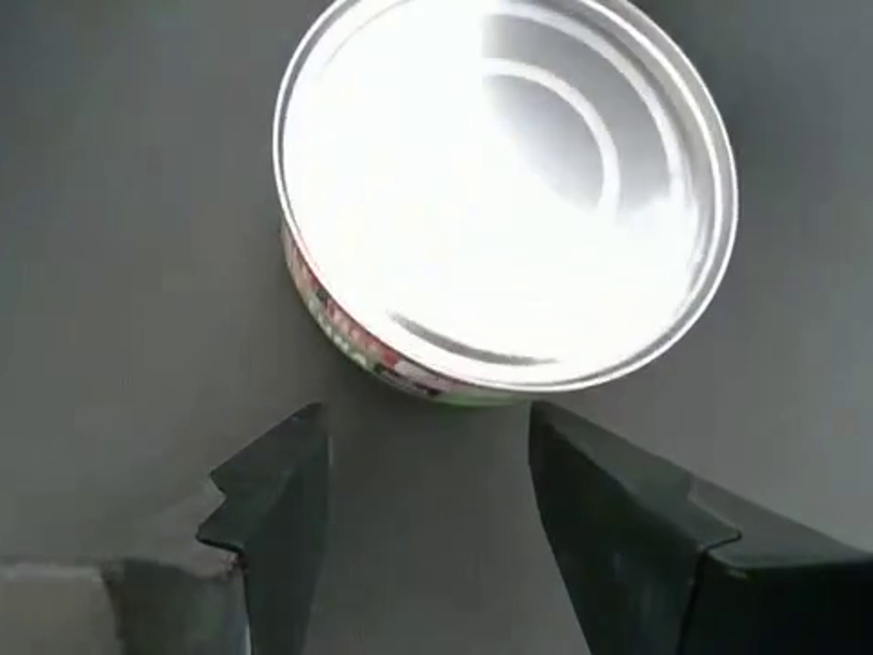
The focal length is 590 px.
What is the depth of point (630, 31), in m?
0.107
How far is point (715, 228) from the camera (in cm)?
10.2
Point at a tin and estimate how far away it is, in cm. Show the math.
Location: (504, 171)
Edge pixels: (280, 201), (735, 201)
Size in the image = 735 − 280 = 455 px
Actual size ≈ 7.8 cm
Distance from the camera = focal length × actual size / size in the image = 590 × 7.8 / 455 = 10.1 cm
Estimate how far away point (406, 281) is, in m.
0.095
